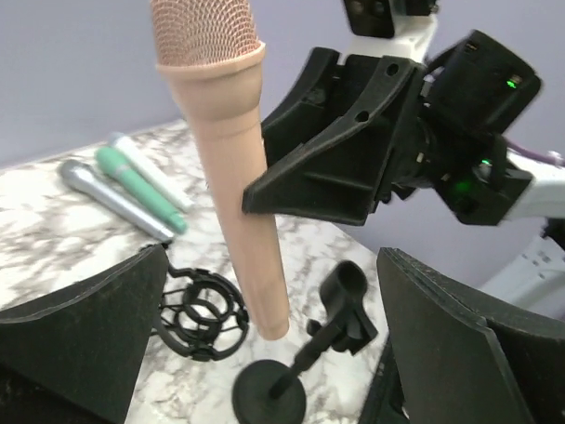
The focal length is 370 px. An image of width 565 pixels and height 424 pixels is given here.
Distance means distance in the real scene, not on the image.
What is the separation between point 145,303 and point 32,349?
5.6cm

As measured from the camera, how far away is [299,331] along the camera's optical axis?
0.63 m

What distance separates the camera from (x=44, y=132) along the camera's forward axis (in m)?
0.66

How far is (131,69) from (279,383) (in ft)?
2.14

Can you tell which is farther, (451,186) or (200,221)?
(200,221)

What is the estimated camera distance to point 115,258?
0.58 metres

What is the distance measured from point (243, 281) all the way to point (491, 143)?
0.23m

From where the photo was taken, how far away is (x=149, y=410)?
0.44 m

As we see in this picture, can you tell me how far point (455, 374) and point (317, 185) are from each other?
0.467 ft

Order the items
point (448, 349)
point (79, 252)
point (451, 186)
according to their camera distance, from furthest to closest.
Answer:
point (79, 252), point (451, 186), point (448, 349)

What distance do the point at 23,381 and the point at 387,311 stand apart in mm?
108

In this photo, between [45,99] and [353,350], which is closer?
[353,350]

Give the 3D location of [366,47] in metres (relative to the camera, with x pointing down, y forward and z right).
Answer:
(-0.112, 0.246, 0.057)

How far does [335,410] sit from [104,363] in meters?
0.53

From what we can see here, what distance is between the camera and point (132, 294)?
0.386 feet

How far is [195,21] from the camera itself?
0.14m

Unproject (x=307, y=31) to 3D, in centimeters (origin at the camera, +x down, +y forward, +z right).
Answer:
(-40.3, 80.7, 5.5)

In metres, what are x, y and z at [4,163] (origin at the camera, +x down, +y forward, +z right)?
(-0.084, 0.629, -0.479)

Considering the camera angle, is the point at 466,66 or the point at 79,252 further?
the point at 79,252

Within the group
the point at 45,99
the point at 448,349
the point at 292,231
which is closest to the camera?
the point at 448,349

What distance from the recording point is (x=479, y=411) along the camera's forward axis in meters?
0.07

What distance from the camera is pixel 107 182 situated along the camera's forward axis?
702mm

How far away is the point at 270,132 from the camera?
23.1 centimetres
